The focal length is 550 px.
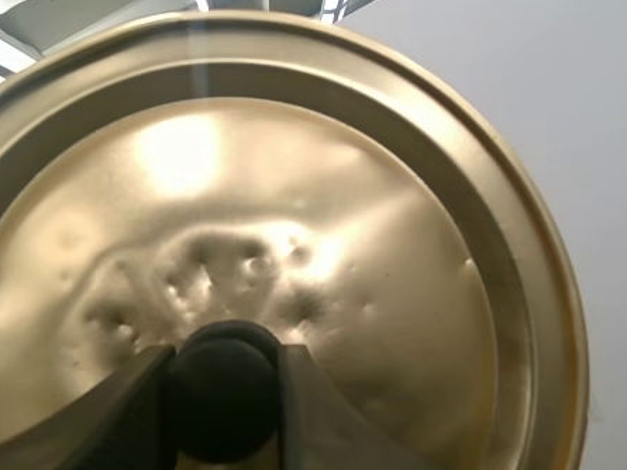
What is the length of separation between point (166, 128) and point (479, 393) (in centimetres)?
10.4

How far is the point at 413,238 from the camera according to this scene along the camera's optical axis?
14.0cm

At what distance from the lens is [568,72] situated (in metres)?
0.48

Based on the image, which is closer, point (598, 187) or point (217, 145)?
point (217, 145)

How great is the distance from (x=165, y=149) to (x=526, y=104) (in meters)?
0.42

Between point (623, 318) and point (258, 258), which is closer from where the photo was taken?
point (258, 258)

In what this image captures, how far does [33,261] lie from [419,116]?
3.92 inches

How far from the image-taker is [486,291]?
0.14 metres

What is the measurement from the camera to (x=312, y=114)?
139 mm

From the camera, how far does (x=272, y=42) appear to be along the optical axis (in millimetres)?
132

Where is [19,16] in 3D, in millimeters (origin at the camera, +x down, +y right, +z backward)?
(-1226, -1645, -2950)

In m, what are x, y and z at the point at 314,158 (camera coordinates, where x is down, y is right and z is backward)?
(-0.019, 0.000, -0.138)

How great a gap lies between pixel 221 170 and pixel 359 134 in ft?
0.12

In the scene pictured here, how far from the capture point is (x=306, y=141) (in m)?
0.14

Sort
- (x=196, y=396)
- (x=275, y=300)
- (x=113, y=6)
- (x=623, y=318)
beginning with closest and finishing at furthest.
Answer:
1. (x=196, y=396)
2. (x=275, y=300)
3. (x=623, y=318)
4. (x=113, y=6)

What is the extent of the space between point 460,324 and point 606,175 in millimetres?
386

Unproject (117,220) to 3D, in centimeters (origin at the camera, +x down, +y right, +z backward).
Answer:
(-0.4, -4.8, -13.1)

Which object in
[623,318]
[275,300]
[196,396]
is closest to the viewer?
[196,396]

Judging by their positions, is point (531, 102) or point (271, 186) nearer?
point (271, 186)

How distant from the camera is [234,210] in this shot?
0.441 feet

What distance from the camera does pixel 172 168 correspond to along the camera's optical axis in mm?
133

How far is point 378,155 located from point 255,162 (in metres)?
0.03

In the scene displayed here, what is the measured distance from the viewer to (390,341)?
0.14 metres
